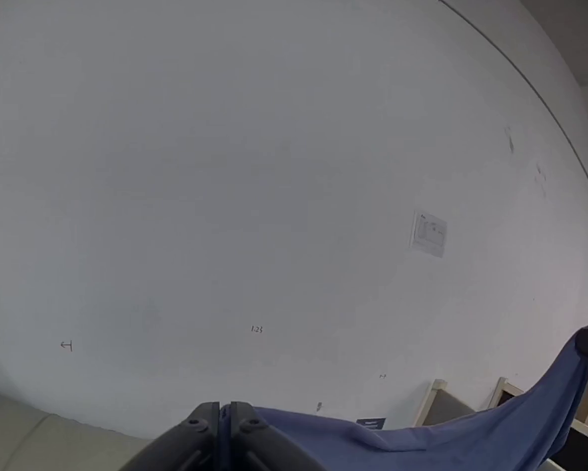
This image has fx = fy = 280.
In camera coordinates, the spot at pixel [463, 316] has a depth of 128.8 centimeters.
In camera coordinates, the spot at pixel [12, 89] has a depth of 62.2 centimeters.
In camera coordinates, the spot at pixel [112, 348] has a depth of 74.3 centimeters.
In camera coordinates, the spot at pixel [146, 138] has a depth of 81.2 centimeters.
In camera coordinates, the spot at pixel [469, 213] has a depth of 130.3 centimeters.
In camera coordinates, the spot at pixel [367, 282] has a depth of 107.6 centimeters.
